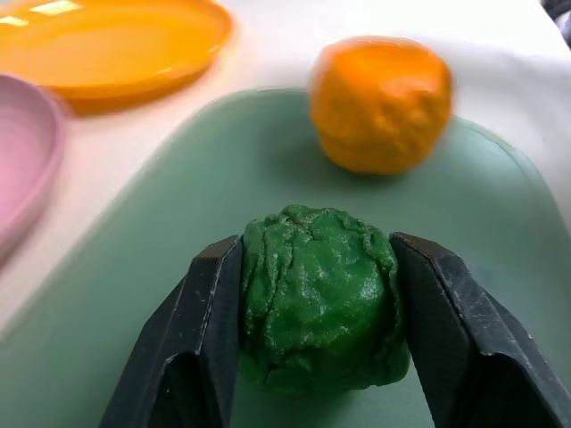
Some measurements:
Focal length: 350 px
(1) How far into the scene is point (442, 130), counting from the camera? Give it in cm. Roughly is fine. Use a full sentence.
Solution: The camera sees point (442, 130) at a depth of 17 cm.
(2) Is it the case that point (424, 275) lies farther from the camera than point (109, 165)? Write 1 for yes and 0 for no.
Solution: 0
(3) Guess how far point (327, 230) is from the lens. Give it in cm. Roughly is fine. Use a full sentence.
Solution: The distance between the camera and point (327, 230) comes out to 10 cm.
(4) Please estimate how far point (11, 143) lies from point (158, 138). Give it in cm. Roughly is fine. Use a full sentence.
Solution: The real-world distance between point (11, 143) and point (158, 138) is approximately 8 cm.
(5) quick check: point (301, 370) or point (11, 143) closer to cam? Use a full sentence.
Solution: The nearer to the camera, of point (301, 370) and point (11, 143), is point (301, 370).
(6) What depth would a depth sensor at the camera report for point (158, 138)? Give it in cm. Roughly is fine. Use a full sentence.
Solution: The distance between the camera and point (158, 138) comes out to 21 cm.
